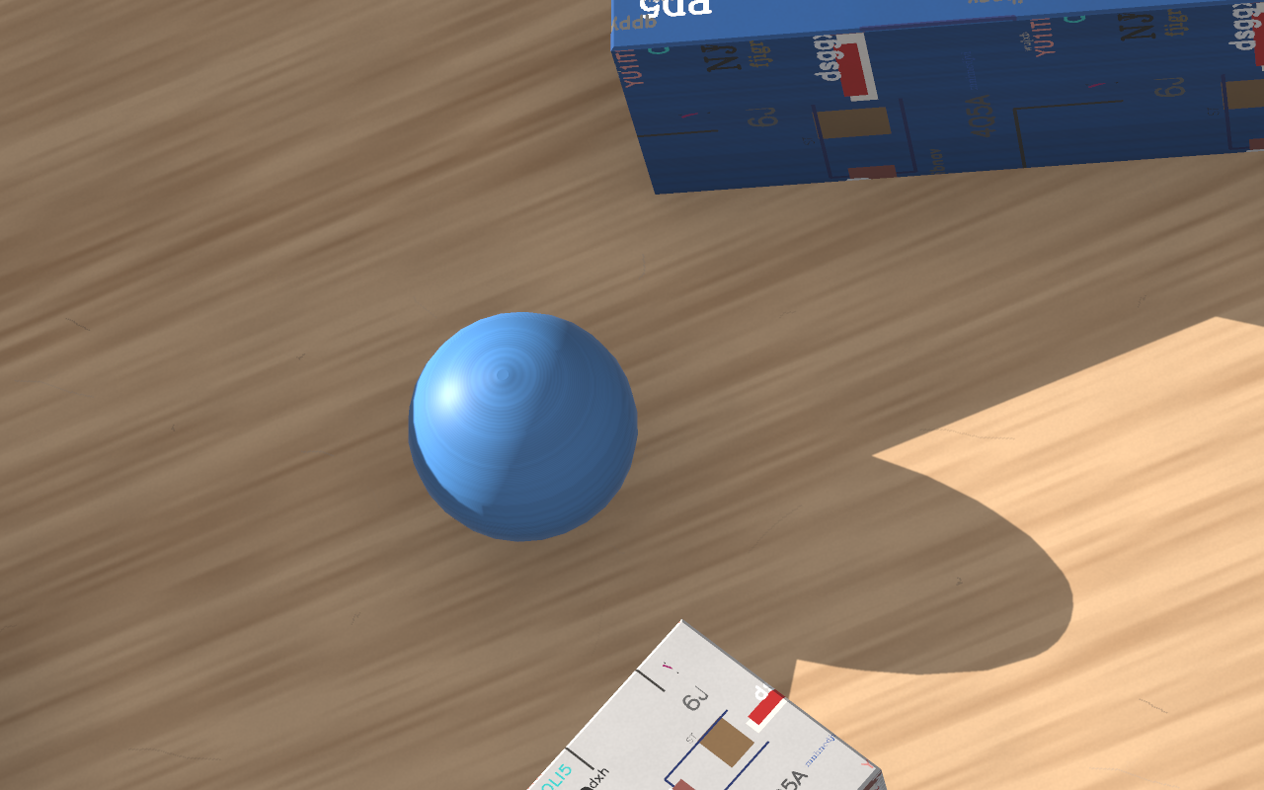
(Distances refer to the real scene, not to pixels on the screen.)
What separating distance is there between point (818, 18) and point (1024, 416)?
0.113 metres

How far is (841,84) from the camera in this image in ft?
4.167

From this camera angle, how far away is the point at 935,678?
124.9 centimetres

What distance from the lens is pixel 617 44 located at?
125.6 centimetres

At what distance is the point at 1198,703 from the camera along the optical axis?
1235 millimetres

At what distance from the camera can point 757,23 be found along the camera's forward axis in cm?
125.3

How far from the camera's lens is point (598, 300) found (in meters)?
1.310

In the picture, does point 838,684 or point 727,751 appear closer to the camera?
point 727,751

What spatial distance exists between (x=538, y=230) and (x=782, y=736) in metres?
0.205

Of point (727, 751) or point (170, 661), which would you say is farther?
point (170, 661)

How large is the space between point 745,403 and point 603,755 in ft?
0.486

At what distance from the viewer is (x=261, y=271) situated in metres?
1.329

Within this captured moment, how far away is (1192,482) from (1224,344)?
0.039 metres

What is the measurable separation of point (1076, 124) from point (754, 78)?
3.32 inches

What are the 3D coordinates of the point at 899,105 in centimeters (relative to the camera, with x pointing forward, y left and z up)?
(127.9, -6.7, 7.2)

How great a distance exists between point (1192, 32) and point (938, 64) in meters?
0.063

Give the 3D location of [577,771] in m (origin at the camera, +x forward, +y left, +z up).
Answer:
(1.170, 0.013, -0.086)

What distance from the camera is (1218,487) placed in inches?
49.61

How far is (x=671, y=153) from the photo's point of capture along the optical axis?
4.270 feet

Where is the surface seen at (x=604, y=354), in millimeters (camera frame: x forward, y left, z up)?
(1257, 7, 10)
